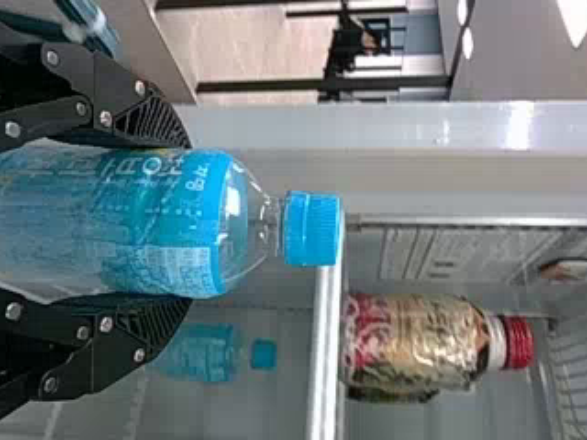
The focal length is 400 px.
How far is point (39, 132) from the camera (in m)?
0.106
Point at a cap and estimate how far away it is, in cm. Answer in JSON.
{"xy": [312, 211], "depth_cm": 16.6}
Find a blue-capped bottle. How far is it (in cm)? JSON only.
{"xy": [147, 220], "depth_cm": 13.8}
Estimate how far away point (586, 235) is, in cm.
31.6
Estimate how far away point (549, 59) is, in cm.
318.1
